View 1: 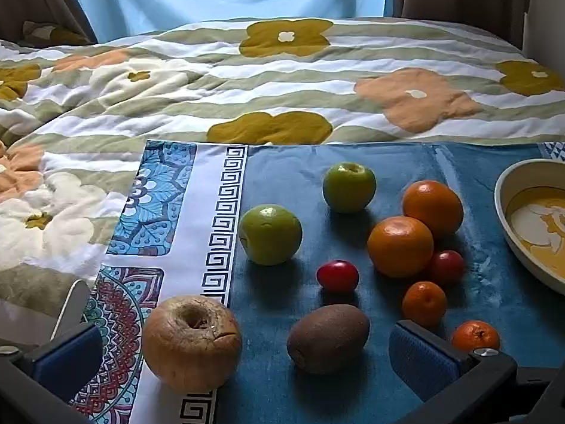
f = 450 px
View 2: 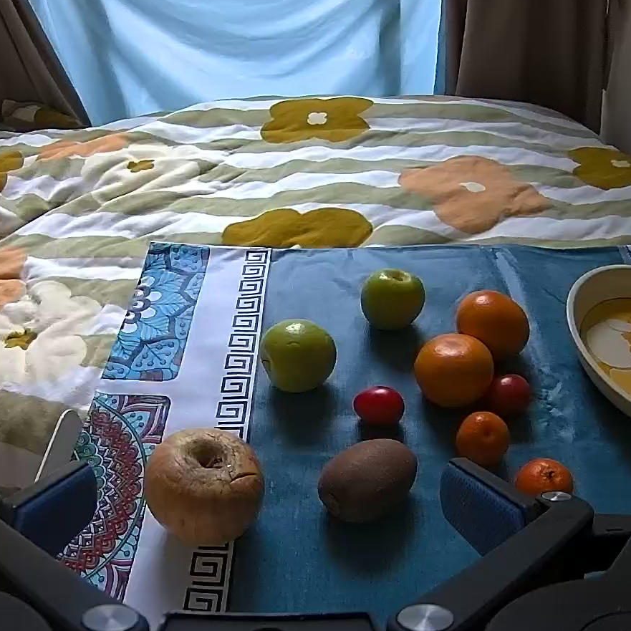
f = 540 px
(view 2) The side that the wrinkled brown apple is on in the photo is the left.
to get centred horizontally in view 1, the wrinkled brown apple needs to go right.
